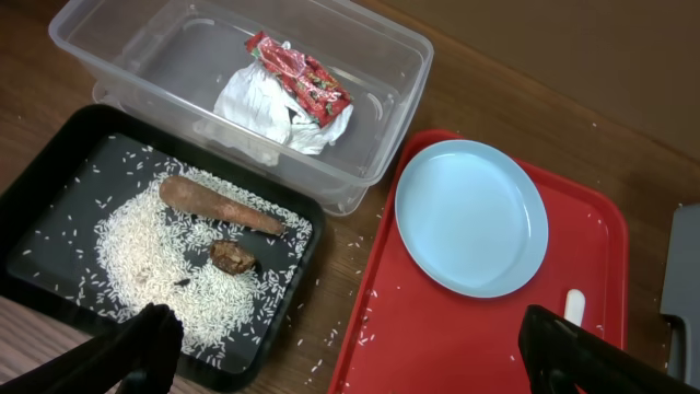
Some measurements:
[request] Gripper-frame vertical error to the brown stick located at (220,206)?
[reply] 0.090 meters down.
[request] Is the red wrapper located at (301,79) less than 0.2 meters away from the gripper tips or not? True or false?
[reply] false
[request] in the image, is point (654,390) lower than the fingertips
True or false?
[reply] True.
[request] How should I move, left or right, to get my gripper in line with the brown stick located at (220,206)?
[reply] Left.
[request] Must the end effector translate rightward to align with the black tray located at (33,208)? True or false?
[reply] false
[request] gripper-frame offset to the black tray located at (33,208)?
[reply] 0.304 meters left, 0.085 meters down and 0.226 meters forward.
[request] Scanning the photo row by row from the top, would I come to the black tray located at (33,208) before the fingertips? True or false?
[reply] True.
